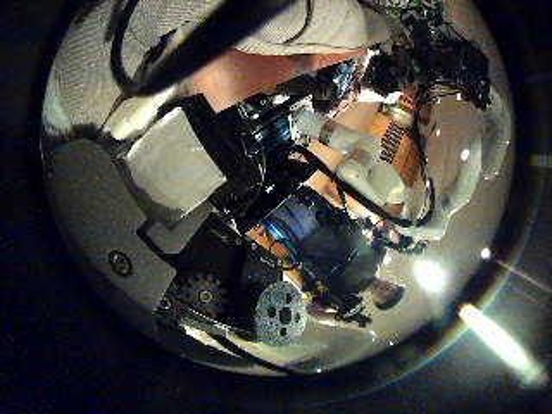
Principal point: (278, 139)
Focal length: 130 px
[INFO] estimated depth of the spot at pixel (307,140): 603 mm.
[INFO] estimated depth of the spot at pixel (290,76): 329 mm.
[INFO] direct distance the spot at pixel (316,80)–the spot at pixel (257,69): 697 mm.
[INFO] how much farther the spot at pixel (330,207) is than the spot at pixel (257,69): 497 mm.
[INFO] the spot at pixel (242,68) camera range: 238 mm.
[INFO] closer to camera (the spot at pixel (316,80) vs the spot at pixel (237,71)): The spot at pixel (237,71).
